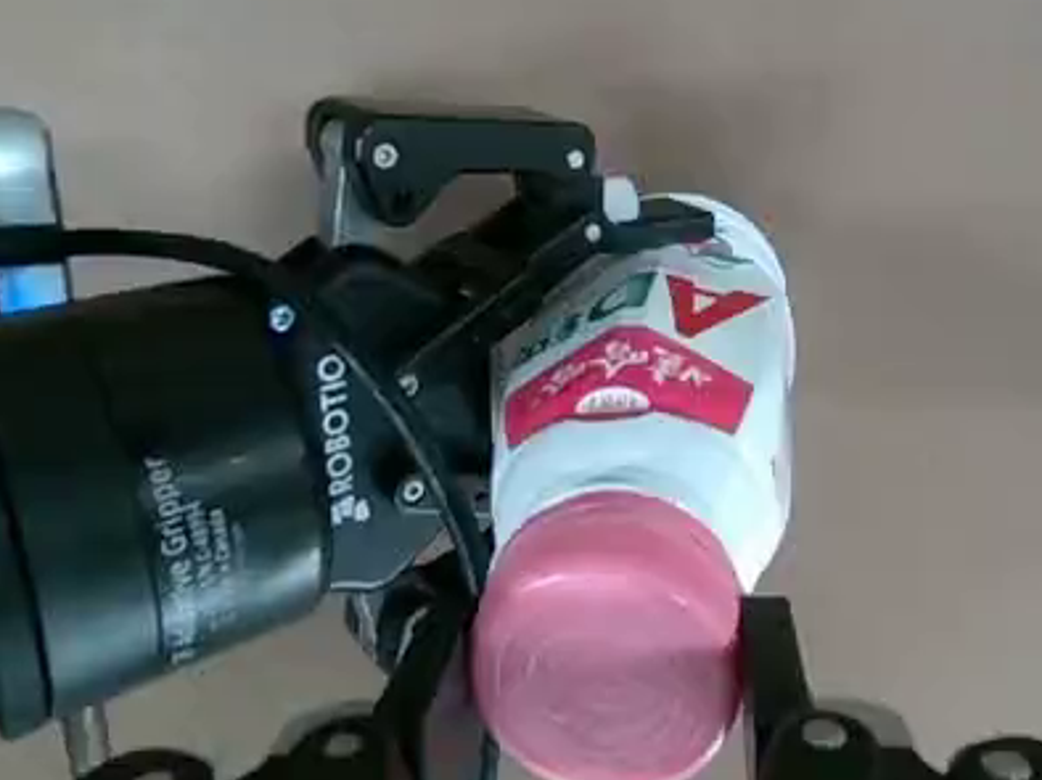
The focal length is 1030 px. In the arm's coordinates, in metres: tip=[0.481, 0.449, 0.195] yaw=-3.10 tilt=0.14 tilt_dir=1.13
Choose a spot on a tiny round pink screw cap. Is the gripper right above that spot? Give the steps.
Tiny round pink screw cap: pixel (601, 638)
Where the gripper would land: (616, 637)
Offset right in the image ≈ -0.001 m
Offset up in the image ≈ 0.007 m
Image right, in the arm's axes = (cos(yaw), sin(yaw)) = (cos(-3.10), sin(-3.10)) = (-0.999, -0.042)
Image up, in the arm's axes = (-sin(yaw), cos(yaw)) = (0.042, -0.999)
Move = offset right · image right + offset up · image up = -0.001 · (-0.999, -0.042) + 0.007 · (0.042, -0.999) = (0.001, -0.007) m
New position = tip + move = (0.481, 0.449) + (0.001, -0.007) = (0.482, 0.442) m
Length of the move = √(0.001² + (-0.007)²) = 0.007 m
Lined up (within 0.02 m)? 0.007 < 0.02, so yes
